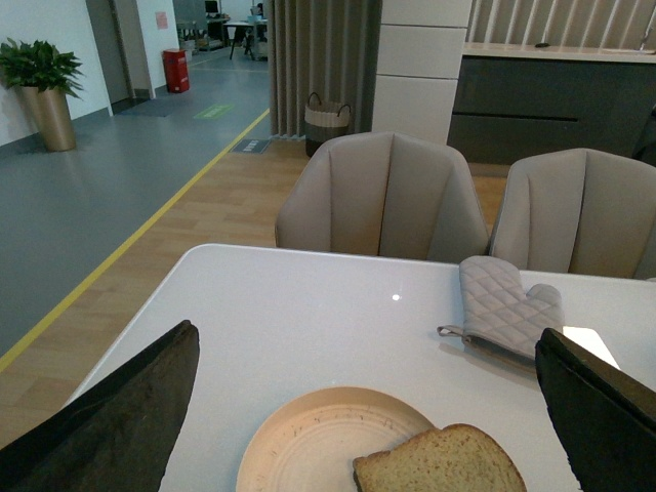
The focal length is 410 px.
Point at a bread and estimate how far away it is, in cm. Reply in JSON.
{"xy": [442, 463], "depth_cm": 38.7}
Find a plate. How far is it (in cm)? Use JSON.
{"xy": [309, 440], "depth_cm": 44.9}
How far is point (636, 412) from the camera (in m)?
0.07
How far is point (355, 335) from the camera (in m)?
0.61
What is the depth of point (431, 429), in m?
0.42
